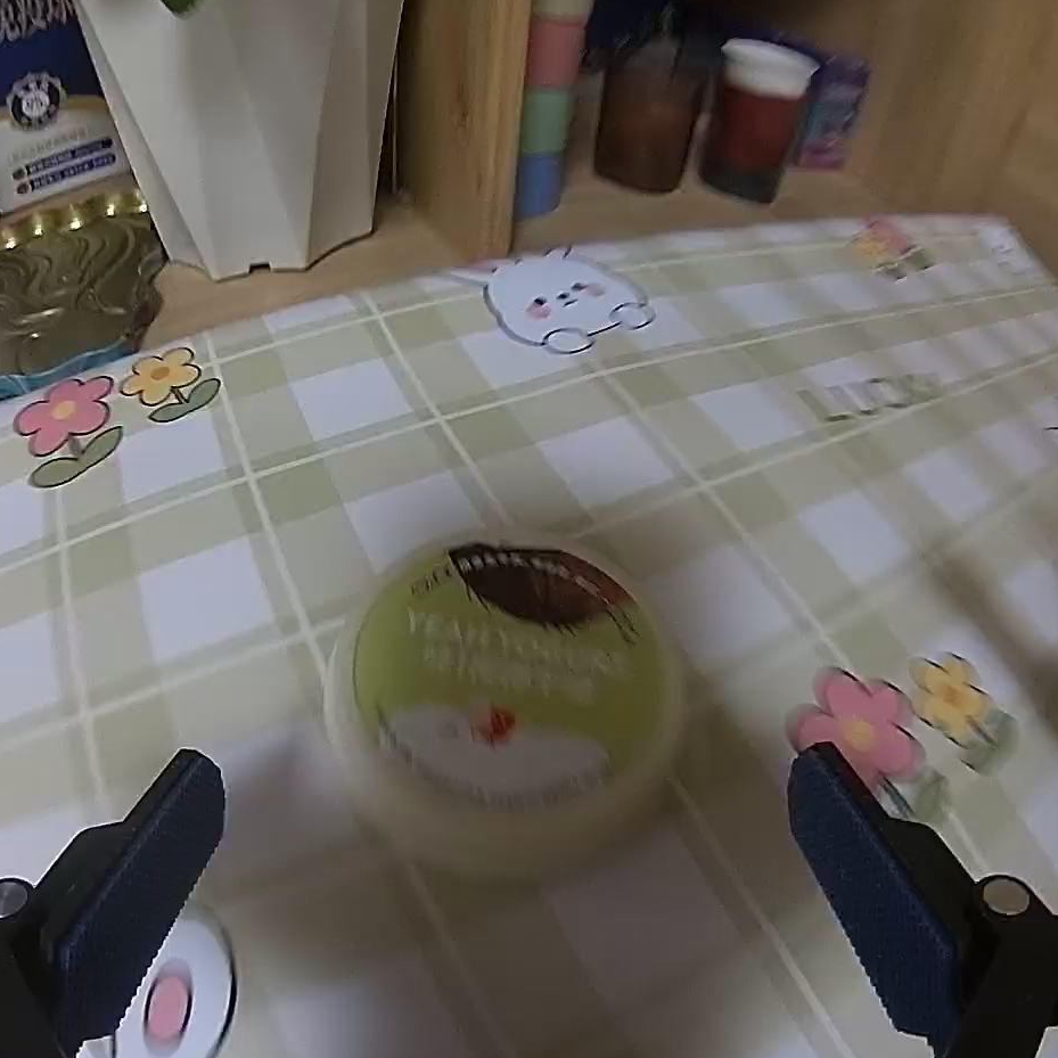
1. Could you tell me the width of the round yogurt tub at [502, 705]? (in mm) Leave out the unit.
79
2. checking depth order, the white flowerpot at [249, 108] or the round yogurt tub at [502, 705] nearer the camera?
round yogurt tub
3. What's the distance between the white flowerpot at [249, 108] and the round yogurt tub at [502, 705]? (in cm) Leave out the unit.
26.8
